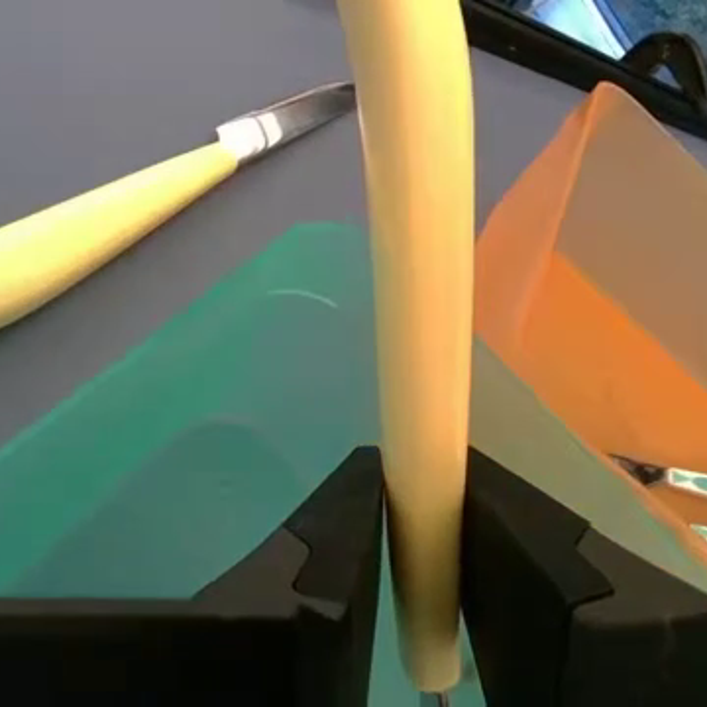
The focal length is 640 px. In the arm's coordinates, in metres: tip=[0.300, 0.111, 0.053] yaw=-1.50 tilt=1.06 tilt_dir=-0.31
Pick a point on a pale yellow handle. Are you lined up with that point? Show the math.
Pale yellow handle: at (419, 295)
Going straight down, the gripper lands at: (243, 564)
Offset right in the image ≈ -0.022 m (as if seen from straight overhead; perspective puts the point's pixel right of the landing spot)
Offset up in the image ≈ 0.008 m
Image right, in the arm's axes = (cos(yaw), sin(yaw)) = (cos(-1.50), sin(-1.50)) = (0.071, -0.997)
Image up, in the arm's axes = (-sin(yaw), cos(yaw)) = (0.997, 0.071)
Move = offset right × image right + offset up × image up = -0.022 × (0.071, -0.997) + 0.008 × (0.997, 0.071) = (0.006, 0.023) m
Goal = tip + move = (0.300, 0.111) + (0.006, 0.023) = (0.306, 0.134) m
Distance to move = √(0.006² + 0.023²) = 0.024 m
Lined up (within 0.02 m)? 0.024 ≥ 0.02, so no
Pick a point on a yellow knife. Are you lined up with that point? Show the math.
Yellow knife: at (71, 217)
Going straight down, the gripper lands at: (243, 564)
Offset right in the image ≈ -0.061 m
Offset up in the image ≈ 0.075 m
Image right, in the arm's axes = (cos(yaw), sin(yaw)) = (cos(-1.50), sin(-1.50)) = (0.071, -0.997)
Image up, in the arm's axes = (-sin(yaw), cos(yaw)) = (0.997, 0.071)
Move = offset right × image right + offset up × image up = -0.061 × (0.071, -0.997) + 0.075 × (0.997, 0.071) = (0.070, 0.066) m
Goal = tip + move = (0.300, 0.111) + (0.070, 0.066) = (0.370, 0.177) m
Distance to move = √(0.070² + 0.066²) = 0.096 m
Lined up (within 0.02 m)? 0.096 ≥ 0.02, so no
